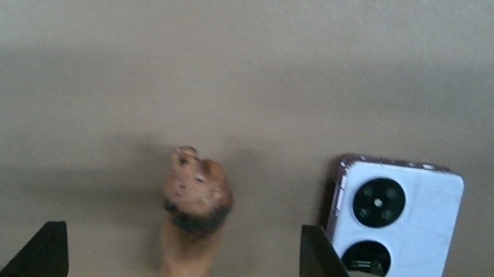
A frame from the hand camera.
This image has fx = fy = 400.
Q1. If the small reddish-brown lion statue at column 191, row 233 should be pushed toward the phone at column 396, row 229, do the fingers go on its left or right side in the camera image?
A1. Left

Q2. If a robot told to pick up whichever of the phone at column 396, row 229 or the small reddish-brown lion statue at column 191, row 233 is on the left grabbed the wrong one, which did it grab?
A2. The phone

